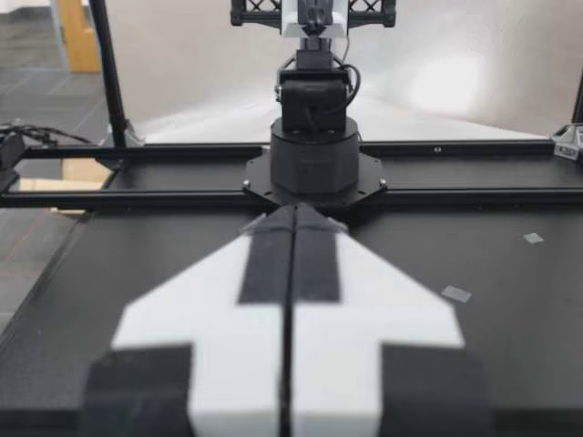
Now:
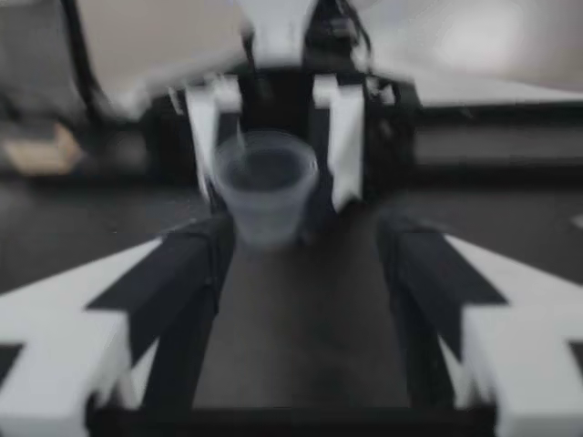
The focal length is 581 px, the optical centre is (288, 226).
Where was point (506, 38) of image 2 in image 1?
[467, 84]
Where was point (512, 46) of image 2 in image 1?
[472, 91]
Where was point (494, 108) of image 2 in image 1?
[457, 143]
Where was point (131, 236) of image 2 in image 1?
[166, 245]
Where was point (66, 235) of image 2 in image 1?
[111, 244]
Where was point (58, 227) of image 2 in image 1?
[103, 238]
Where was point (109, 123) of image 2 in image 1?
[135, 152]
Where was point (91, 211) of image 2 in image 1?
[128, 226]
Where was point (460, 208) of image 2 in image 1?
[430, 223]
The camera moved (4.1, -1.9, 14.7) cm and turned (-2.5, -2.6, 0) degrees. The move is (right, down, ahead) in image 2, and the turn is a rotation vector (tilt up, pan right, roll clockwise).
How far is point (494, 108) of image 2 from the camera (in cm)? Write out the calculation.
Same point in image 1: (457, 143)
Lens distortion: small
Without the rotation = (457, 143) rotated by (2.5, 2.6, 0) degrees = (487, 116)
Shift in y = 116 - 108 = 8 px, too small to triangulate
Estimated depth ≈ 79.1 cm
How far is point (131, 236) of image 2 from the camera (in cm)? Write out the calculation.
Same point in image 1: (166, 245)
Lens distortion: small
Without the rotation = (166, 245) rotated by (2.5, 2.6, 0) degrees = (193, 220)
Shift in x = 193 - 131 = 62 px
Pixels from centre = 193 - 288 = -95 px
Depth = (focal length × move right - pixels from centre × move ahead) / shift = (581 × 4.1 - (-95) × 14.7) / 62 = (2382.1 - (-1396.5)) / 62 = 3778.6 / 62 = 60.9 cm
